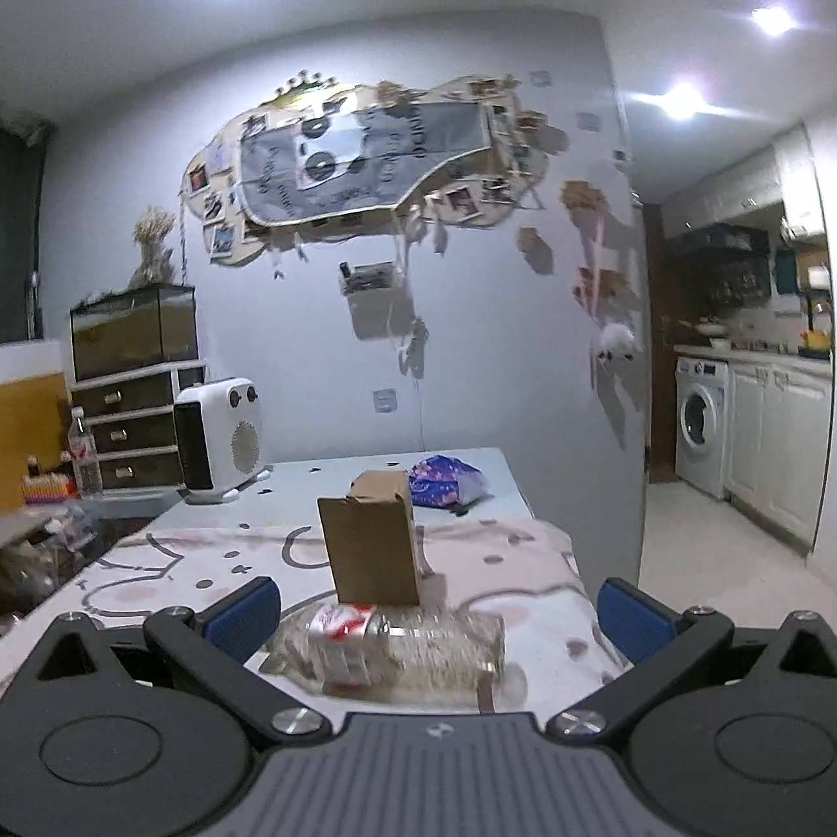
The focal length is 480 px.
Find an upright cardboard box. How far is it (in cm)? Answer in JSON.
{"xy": [371, 539], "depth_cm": 48.7}
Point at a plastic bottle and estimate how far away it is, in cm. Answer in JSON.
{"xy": [385, 650], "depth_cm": 36.5}
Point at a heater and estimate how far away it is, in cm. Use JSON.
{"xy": [216, 439], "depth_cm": 88.5}
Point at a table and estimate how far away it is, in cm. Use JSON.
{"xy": [505, 579], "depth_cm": 54.7}
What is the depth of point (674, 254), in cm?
286.7
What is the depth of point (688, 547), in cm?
212.2
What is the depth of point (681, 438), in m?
3.004
